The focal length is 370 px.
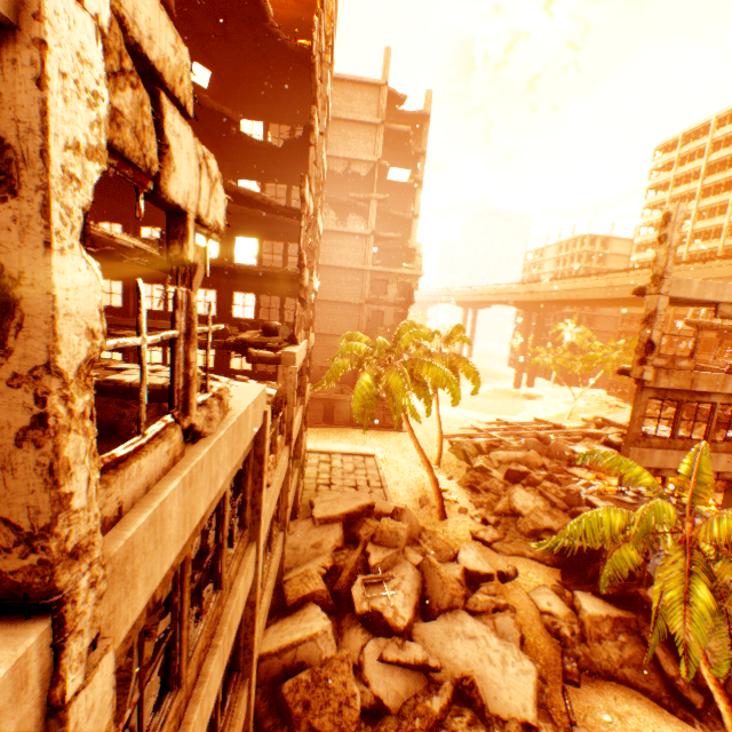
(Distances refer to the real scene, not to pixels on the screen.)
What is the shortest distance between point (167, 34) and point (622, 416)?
149 ft

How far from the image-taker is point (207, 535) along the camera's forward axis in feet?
21.8

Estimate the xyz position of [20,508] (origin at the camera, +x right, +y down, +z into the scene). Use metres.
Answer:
(-1.43, 0.59, 1.51)

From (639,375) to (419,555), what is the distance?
11.1 m

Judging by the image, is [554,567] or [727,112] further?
[727,112]

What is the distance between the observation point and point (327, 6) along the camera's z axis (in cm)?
1420

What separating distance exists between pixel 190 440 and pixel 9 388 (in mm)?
2211

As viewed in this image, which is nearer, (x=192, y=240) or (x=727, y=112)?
(x=192, y=240)

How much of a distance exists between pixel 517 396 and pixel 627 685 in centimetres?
6349

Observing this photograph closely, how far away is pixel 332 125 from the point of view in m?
32.0

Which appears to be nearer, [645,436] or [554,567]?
[645,436]

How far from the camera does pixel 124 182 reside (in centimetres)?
1439

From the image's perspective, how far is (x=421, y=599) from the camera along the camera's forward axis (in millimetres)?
13047

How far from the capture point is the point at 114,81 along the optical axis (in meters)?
1.99

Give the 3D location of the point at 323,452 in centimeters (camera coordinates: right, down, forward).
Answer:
(-326, 656, 2781)

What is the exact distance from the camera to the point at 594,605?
13.9 m

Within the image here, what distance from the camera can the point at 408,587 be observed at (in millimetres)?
12797

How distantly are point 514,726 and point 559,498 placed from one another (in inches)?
534

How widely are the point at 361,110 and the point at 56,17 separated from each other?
37253 mm

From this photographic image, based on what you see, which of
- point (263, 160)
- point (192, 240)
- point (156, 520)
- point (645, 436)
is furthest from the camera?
point (263, 160)

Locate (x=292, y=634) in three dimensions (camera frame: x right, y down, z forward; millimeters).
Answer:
(-2005, 7288, 9945)

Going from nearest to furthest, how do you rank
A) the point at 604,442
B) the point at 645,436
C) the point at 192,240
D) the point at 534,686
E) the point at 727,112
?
the point at 192,240 → the point at 534,686 → the point at 645,436 → the point at 604,442 → the point at 727,112

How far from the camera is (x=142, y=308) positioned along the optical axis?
2607 millimetres
